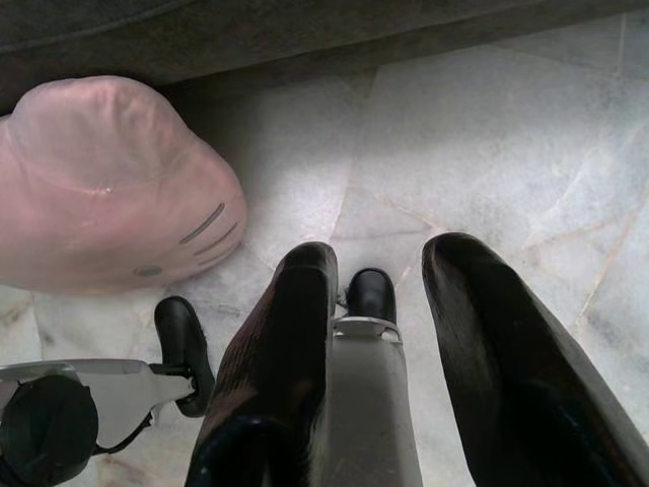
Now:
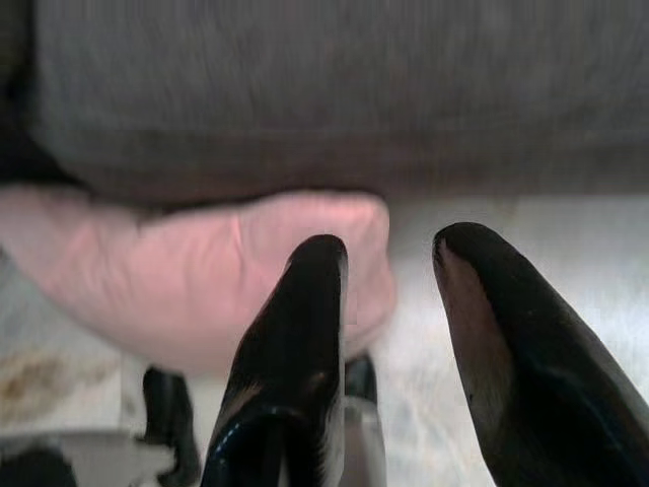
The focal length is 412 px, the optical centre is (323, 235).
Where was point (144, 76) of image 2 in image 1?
out of view
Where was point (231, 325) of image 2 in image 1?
[42, 231]
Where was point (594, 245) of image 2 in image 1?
[453, 108]
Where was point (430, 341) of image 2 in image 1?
[305, 231]
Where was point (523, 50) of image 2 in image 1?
out of view
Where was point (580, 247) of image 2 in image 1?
[439, 113]
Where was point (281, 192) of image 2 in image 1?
[17, 84]
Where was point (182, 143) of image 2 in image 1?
out of view
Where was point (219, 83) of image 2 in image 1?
out of view
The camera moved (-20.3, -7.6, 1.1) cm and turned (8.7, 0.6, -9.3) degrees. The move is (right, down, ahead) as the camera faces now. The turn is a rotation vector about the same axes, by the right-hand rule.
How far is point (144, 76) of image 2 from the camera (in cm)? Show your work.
In image 1: out of view, so can't triangulate
Estimated depth ≈ 25.6 cm
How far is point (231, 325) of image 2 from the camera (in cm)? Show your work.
In image 1: (42, 231)
Lens distortion: small
With the camera's turn undone = (42, 231) rotated by (-8.7, -0.6, 9.3) degrees = (34, 247)
Disparity in x = 34 - 231 = -197 px
Pixels from centre = 34 - 323 = -289 px
Depth = (focal length * move right - pixels from centre * move ahead) / disparity = (412 * (-20.3) - (-289) * 1.1) / (-197) = (-8363.6 - (-317.9)) / (-197) = -8045.7 / (-197) = 40.8 cm
